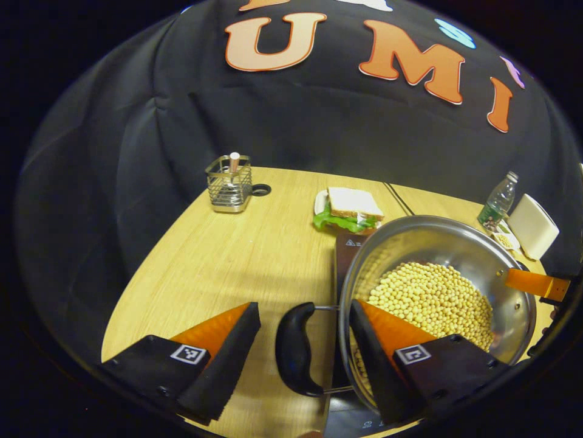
is the point at (396, 201) more distant from the lens than the point at (183, 131)
True or false? false
How far apart are the point at (313, 133) and the point at (183, 131) in real space, point to point? Round it. approx. 45 centimeters
does the point at (440, 302) sit closer to the lens than the point at (313, 133) does
True or false? true
Can you tell if the point at (296, 272) is more than 20 centimeters away from the camera? True or false? true
What's farther from the viewpoint: the point at (194, 224) or the point at (377, 265)? the point at (194, 224)
